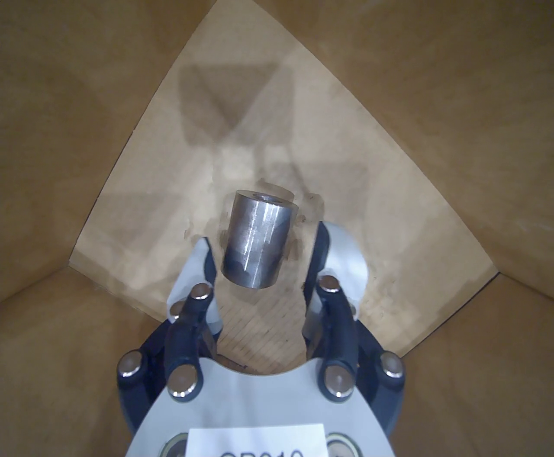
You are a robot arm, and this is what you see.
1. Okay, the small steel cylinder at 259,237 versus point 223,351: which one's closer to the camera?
small steel cylinder at 259,237
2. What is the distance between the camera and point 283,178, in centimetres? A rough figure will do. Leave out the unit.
14
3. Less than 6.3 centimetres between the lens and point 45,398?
No.
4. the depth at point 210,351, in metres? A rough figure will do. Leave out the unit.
0.08
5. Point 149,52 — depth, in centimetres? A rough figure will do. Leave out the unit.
9
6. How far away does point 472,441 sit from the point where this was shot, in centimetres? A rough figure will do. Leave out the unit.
12
